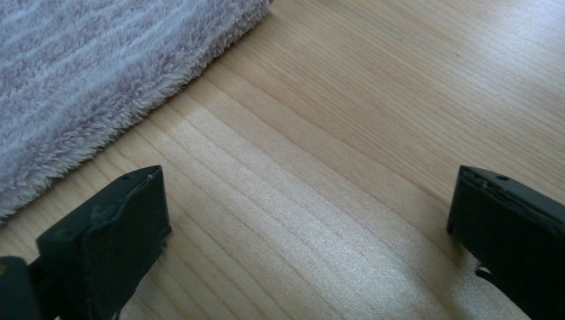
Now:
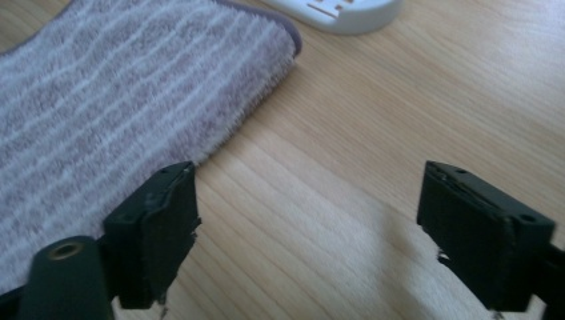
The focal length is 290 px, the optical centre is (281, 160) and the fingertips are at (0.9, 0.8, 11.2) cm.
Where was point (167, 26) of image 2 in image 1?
out of view
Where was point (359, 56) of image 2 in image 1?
[340, 9]
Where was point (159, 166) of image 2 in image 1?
[103, 102]
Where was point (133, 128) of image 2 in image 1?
[77, 63]
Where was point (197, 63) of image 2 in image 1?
[160, 0]
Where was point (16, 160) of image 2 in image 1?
out of view
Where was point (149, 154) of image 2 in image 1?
[93, 88]
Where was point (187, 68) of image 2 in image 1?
[147, 5]
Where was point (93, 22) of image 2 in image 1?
out of view
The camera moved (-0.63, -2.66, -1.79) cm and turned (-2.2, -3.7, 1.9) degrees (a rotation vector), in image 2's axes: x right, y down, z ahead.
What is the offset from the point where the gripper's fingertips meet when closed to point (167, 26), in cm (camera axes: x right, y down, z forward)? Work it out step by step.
Same point in image 1: out of view, so can't triangulate
Estimated depth ≈ 15.7 cm
Right of the camera = (x - centre x) · depth / focal length = (167 - 281) · 15.7 / 290 = -6.2 cm
Down from the camera = (y - centre y) · depth / focal length = (26 - 160) · 15.7 / 290 = -7.3 cm
Offset = (right, down, depth) - fingertips = (-6.2, -7.3, 15.7) - (0.9, 0.8, 11.2) = (-7.1, -8.1, 4.5) cm
Between the fingers? no
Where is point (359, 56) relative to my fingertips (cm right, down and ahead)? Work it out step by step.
Same point in image 1: (340, 9)
Lens distortion: small
With the camera's turn undone = (340, 9) rotated by (2.2, 3.7, -1.9) degrees = (356, -10)
Disparity in y = -10 - 56 = -66 px
Pixels from centre = -10 - 160 = -170 px
Depth = (focal length · move down - pixels from centre · move ahead) / disparity = (290 · (-2.66) - (-170) · (-1.79)) / (-66) = (-771.4 - 304.3) / (-66) = -1075.7 / (-66) = 16.3 cm
Right of the camera = (x - centre x) · depth / focal length = (359 - 281) · 16.3 / 290 = 4.4 cm
Down from the camera = (y - centre y) · depth / focal length = (56 - 160) · 16.3 / 290 = -5.8 cm
Offset = (right, down, depth) - fingertips = (4.4, -5.8, 16.3) - (0.9, 0.8, 11.2) = (3.5, -6.6, 5.1) cm
Between the fingers? no
